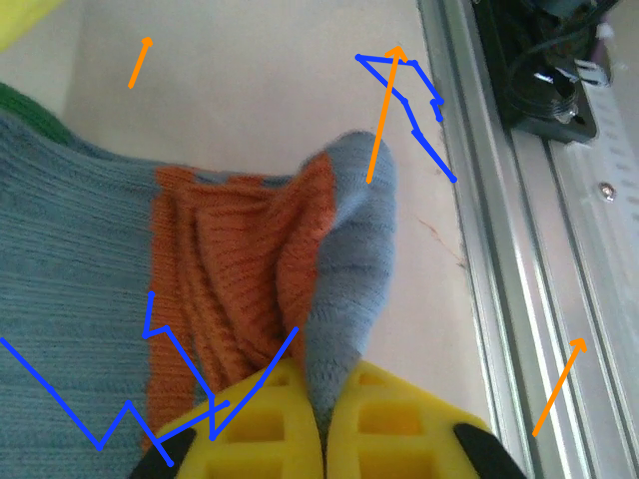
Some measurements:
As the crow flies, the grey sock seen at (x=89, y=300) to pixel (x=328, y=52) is 126 millimetres.
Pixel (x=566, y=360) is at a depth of 160 millimetres.
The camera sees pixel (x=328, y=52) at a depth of 157 millimetres.
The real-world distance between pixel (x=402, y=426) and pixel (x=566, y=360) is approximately 125 millimetres.
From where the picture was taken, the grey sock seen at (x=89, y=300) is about 86 millimetres away.
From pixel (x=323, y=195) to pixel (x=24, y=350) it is 72 millimetres.
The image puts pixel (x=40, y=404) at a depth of 80 millimetres.
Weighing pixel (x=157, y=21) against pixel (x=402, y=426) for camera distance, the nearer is pixel (x=402, y=426).
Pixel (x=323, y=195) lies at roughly 92 millimetres from the camera.
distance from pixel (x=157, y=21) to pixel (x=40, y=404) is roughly 115 millimetres
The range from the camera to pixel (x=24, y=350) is 81 millimetres.
